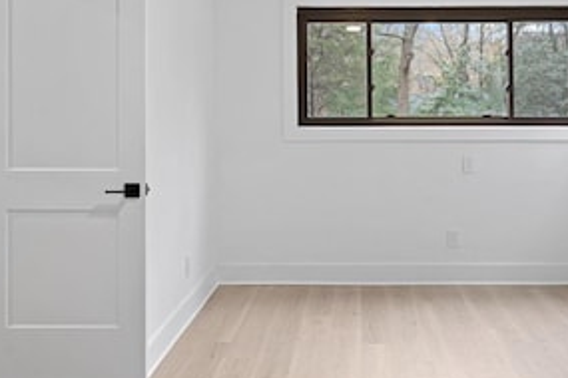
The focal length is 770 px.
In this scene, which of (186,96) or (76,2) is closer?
(76,2)

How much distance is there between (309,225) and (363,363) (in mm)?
1747

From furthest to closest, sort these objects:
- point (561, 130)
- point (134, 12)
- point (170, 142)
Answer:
1. point (561, 130)
2. point (170, 142)
3. point (134, 12)

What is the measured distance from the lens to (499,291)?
5.28 m

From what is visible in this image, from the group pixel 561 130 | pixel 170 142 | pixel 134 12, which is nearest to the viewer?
pixel 134 12

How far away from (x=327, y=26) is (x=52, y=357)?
2.98 m

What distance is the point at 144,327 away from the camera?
370 centimetres

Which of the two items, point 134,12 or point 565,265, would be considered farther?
point 565,265

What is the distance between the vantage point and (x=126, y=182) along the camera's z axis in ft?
11.9

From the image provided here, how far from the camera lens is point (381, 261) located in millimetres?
5551

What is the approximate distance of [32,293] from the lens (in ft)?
12.2

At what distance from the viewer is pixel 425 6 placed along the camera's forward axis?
5.40 meters

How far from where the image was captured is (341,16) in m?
5.47

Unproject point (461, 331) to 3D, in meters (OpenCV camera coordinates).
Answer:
(1.02, 0.81, 4.42)

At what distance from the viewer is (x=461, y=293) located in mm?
5267

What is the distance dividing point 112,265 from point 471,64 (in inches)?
122

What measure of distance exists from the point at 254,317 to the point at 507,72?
8.26 ft

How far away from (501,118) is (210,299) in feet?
7.92

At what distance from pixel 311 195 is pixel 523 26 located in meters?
1.99

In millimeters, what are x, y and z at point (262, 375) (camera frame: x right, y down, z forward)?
(-95, 883, 3841)

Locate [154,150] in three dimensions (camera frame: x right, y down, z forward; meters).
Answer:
(-0.64, -0.20, 3.93)

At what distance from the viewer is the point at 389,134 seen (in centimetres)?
545
